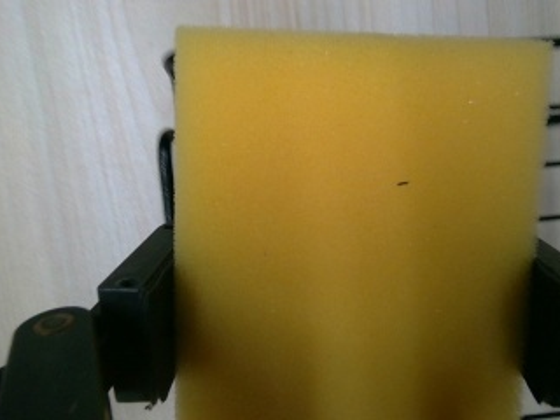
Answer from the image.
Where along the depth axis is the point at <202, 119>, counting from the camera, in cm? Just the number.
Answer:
6.5
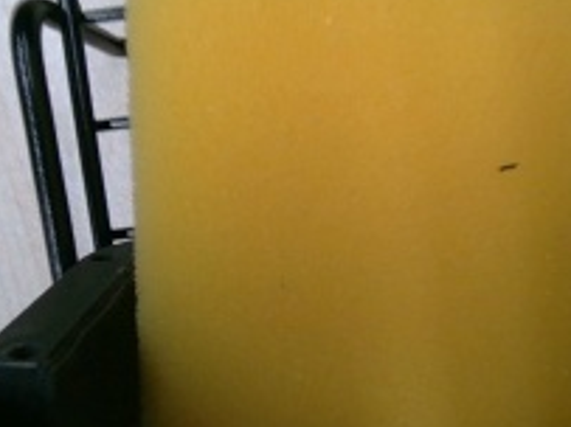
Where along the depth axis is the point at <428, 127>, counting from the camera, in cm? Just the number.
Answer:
6.5
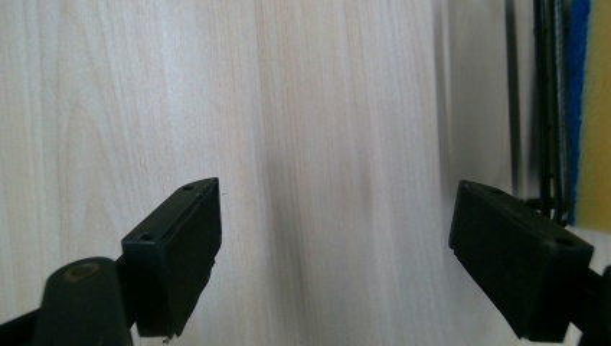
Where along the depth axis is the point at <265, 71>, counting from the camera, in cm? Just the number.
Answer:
14.0
